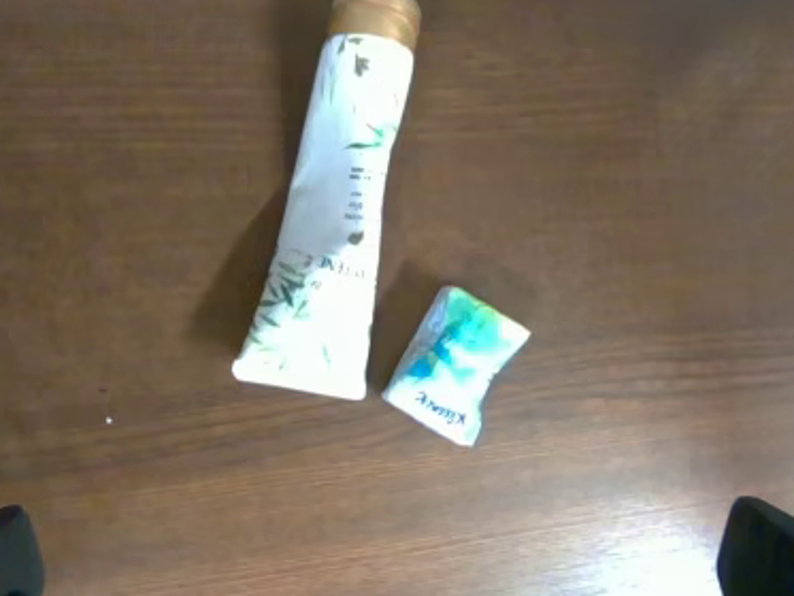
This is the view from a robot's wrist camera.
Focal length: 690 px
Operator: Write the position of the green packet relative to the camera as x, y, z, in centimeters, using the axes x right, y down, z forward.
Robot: (4.5, 2.2, 36.3)
